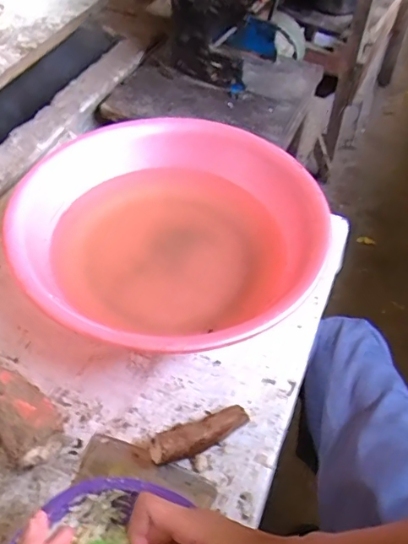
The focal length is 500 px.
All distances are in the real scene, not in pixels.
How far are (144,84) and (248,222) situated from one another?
0.450 m

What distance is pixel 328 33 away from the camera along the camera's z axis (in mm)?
1398

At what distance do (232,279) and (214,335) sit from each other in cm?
18.3

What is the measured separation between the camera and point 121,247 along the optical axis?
0.733m

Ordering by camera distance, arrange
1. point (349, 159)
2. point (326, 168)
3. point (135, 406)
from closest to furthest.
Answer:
point (135, 406)
point (326, 168)
point (349, 159)

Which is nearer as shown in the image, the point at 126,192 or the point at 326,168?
the point at 126,192

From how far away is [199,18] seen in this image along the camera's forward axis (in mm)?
913

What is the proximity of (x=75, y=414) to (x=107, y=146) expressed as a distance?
1.329ft

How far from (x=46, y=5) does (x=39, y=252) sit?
2.736 feet

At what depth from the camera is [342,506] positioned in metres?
0.537

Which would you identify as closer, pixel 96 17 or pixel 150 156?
pixel 150 156

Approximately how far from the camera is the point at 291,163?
734 mm

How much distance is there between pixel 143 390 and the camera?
24.47 inches

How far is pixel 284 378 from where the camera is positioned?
64.6cm

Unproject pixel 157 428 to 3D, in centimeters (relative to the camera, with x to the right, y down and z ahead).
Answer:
(-5.5, 18.4, 59.3)

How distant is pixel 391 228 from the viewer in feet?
5.462

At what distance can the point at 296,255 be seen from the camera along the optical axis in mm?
698

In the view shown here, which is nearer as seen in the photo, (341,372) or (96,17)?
(341,372)

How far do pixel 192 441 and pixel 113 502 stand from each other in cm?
10.3

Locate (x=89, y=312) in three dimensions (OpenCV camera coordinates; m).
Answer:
(-0.153, 0.054, 0.674)

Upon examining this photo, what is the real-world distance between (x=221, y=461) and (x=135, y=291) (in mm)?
255

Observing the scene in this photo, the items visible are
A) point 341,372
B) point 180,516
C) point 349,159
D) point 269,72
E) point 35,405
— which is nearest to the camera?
point 180,516

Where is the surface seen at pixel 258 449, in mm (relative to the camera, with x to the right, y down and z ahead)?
(64, 207, 586)
